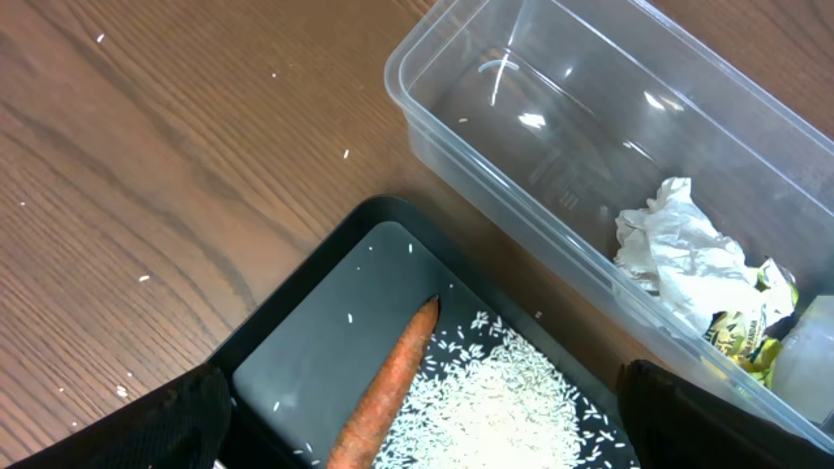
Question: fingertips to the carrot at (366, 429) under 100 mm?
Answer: No.

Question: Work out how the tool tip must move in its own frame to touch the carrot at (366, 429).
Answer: 33 mm to the left, 152 mm down, 112 mm forward.

